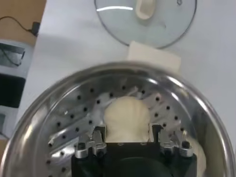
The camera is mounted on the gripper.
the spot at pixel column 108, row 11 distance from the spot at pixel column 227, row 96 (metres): 0.409
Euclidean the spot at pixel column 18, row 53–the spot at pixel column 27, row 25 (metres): 0.326
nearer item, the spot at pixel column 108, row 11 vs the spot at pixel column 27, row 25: spot at pixel column 108, row 11
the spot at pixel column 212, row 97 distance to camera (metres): 0.435
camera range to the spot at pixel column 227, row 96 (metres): 0.437
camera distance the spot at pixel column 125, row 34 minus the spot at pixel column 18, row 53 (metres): -0.496
